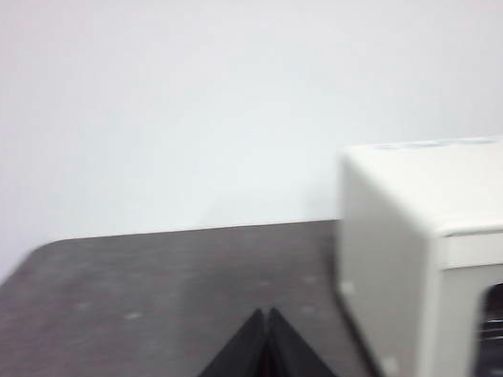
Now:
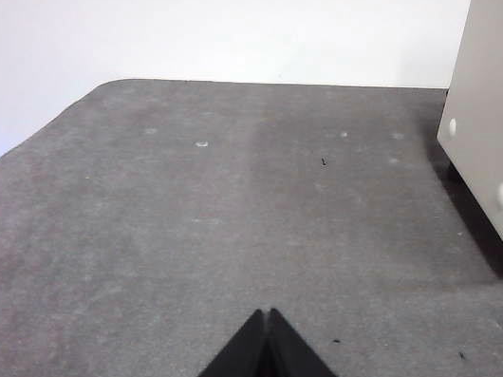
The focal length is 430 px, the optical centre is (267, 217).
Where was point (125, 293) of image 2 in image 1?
out of view
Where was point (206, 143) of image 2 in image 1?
[137, 314]
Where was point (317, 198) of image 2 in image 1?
hidden
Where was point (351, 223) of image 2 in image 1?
out of view
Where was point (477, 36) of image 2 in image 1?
[351, 222]
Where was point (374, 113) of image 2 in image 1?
[288, 255]
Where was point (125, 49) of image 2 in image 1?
[52, 217]
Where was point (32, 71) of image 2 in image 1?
out of view
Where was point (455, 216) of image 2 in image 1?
[362, 367]
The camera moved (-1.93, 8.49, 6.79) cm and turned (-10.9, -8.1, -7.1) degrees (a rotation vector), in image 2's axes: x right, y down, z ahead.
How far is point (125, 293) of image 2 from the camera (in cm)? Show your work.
In image 1: out of view, so can't triangulate
Estimated depth: about 29.6 cm
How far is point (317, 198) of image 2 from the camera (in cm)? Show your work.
In image 1: hidden, so can't triangulate
Estimated depth: about 40.5 cm
